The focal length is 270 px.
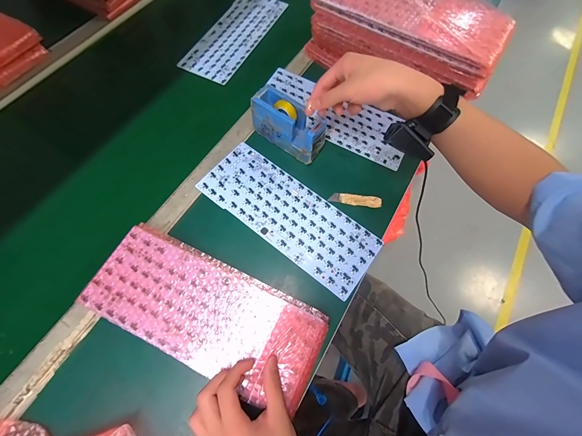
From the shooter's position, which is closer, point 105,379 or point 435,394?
point 105,379

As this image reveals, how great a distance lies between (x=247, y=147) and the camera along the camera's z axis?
497mm

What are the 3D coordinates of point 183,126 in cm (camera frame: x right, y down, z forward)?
(-26.6, -22.6, 66.3)

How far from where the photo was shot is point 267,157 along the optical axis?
19.42 inches

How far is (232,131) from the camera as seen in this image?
1.675 ft

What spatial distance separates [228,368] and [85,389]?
0.548ft

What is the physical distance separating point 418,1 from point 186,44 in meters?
1.65

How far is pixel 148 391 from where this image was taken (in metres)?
0.35

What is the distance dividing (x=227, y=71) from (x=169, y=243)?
400 mm

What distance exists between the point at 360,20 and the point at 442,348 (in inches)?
23.50

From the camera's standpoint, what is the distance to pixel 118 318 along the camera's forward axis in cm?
35.5

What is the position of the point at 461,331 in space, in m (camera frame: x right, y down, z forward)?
(0.335, 0.224, 0.529)

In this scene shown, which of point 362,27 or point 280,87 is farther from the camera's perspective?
point 280,87

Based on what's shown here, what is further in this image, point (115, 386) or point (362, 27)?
point (362, 27)

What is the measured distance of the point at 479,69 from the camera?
1.337 feet

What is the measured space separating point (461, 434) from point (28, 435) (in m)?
0.51

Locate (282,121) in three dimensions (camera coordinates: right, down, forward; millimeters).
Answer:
(-13, -160, 442)

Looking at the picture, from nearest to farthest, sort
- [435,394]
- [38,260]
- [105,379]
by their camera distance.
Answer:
[105,379]
[435,394]
[38,260]

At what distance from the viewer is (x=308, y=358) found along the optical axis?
349 mm

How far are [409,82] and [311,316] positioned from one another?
1.089 ft

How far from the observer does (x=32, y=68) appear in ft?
1.81

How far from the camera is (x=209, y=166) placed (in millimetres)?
482

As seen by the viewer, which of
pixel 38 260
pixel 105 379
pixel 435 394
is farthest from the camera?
pixel 38 260
